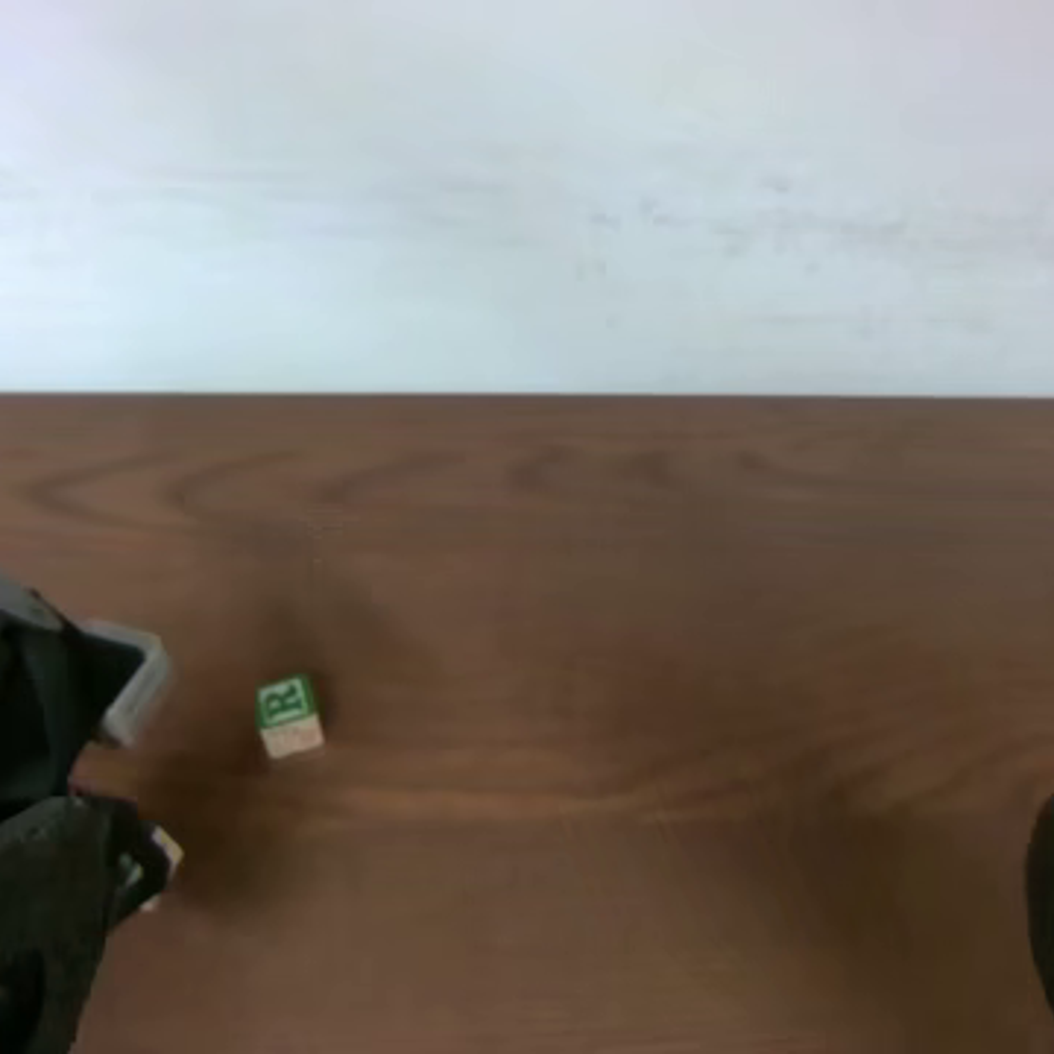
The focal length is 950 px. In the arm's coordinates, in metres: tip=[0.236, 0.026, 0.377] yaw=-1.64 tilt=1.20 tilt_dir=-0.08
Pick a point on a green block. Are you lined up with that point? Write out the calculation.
Green block: at (288, 701)
Where the gripper would land if lowered vertically: below the picture
Error right in the picture: about -0.134 m
Error up in the picture: about 0.247 m
Picture right, in the arm's axes = (cos(yaw), sin(yaw)) = (cos(-1.64), sin(-1.64)) = (-0.069, -0.998)
Picture up, in the arm's axes = (-sin(yaw), cos(yaw)) = (0.998, -0.069)
Move = error right * picture right + error up * picture up = -0.134 * (-0.069, -0.998) + 0.247 * (0.998, -0.069) = (0.256, 0.117) m
Target = tip + move = (0.236, 0.026) + (0.256, 0.117) = (0.492, 0.143) m
Distance to move = sqrt(0.256^2 + 0.117^2) = 0.281 m
Lined up (within 0.02 m)? 0.281 >= 0.02, so no
